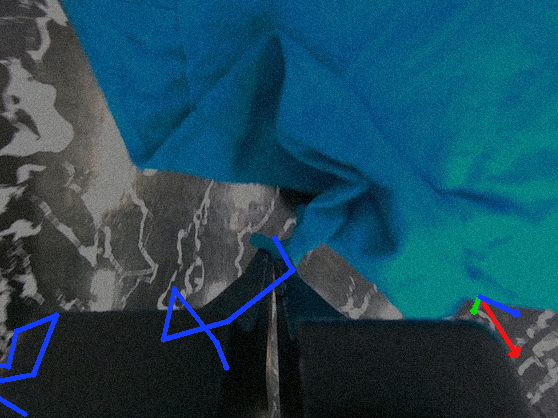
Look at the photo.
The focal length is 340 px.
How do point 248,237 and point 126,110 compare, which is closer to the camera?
I'd say point 126,110.
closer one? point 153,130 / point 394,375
That's point 394,375.
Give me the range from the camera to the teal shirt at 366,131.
Approximately 162 mm.
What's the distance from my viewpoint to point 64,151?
About 159 mm.
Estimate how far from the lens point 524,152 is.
Somewhere near 198 mm.
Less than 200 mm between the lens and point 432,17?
Yes
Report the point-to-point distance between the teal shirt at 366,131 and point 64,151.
The distance is about 144 mm.
